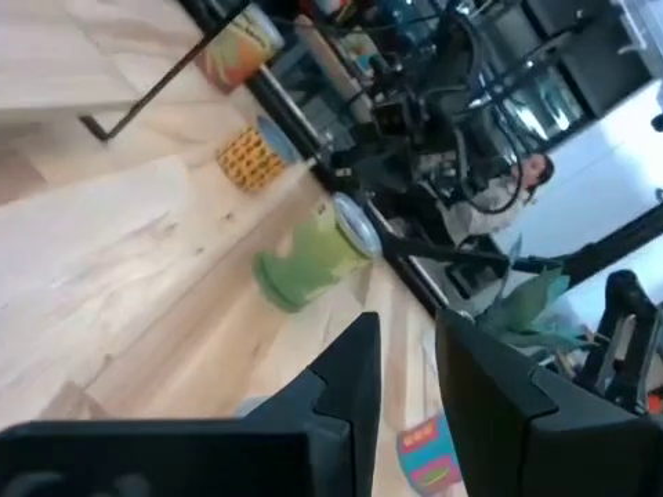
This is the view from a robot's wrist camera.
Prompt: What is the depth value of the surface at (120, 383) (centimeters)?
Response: Approx. 24.3 cm

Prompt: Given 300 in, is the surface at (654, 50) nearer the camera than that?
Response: Yes

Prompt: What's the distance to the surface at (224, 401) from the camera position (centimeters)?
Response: Approx. 29.2 cm

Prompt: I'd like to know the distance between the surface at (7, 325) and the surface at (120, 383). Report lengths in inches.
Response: Approx. 2.3 in

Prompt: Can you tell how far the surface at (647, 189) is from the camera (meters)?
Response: Approx. 3.903 m

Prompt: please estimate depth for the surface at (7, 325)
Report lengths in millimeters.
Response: Approx. 216 mm

